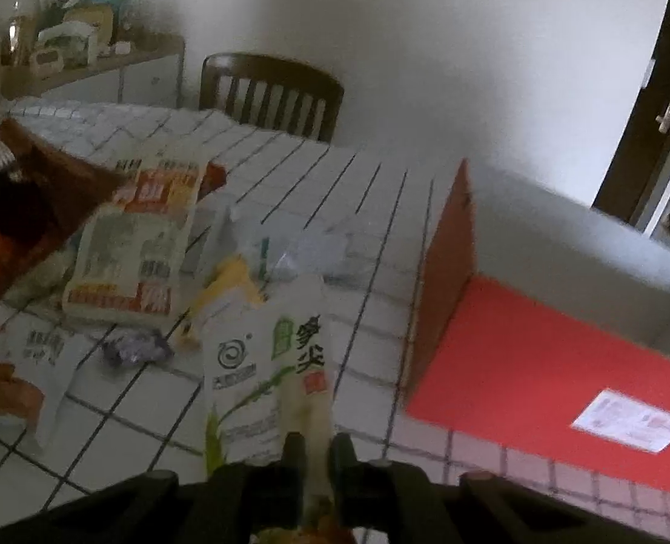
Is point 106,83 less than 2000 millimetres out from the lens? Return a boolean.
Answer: true
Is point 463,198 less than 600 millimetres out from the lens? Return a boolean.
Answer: true
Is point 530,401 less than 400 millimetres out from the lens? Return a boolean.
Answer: true
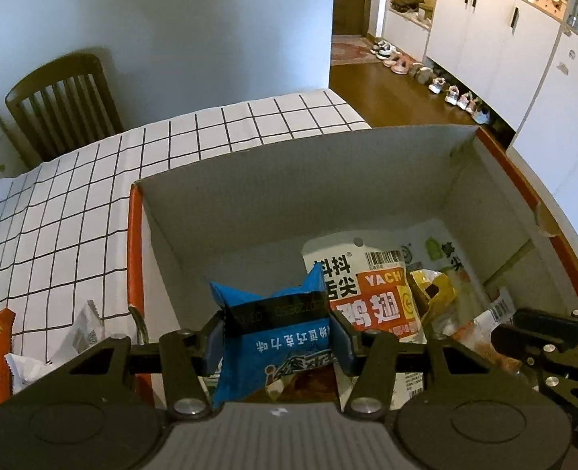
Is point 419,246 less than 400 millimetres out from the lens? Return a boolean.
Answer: true
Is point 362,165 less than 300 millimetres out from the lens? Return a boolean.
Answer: true
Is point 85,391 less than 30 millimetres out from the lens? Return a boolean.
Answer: false
